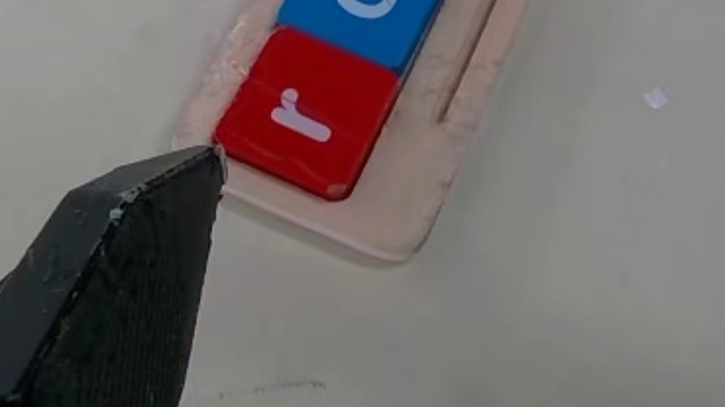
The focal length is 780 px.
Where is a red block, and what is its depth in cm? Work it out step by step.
Pixel: (305, 120)
Opposite edges: (244, 85), (374, 142)
Size in the image = sqrt((374 - 244)**2 + (142 - 85)**2) = 142 px
Physical size ~ 3.0 cm
Depth = focal length * physical size / size in the image = 780 * 3.0 / 142 = 16.5 cm
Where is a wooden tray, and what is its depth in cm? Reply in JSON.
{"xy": [384, 223], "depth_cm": 16.3}
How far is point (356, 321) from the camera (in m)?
0.16
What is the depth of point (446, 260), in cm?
16.3
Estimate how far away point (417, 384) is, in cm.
15.3
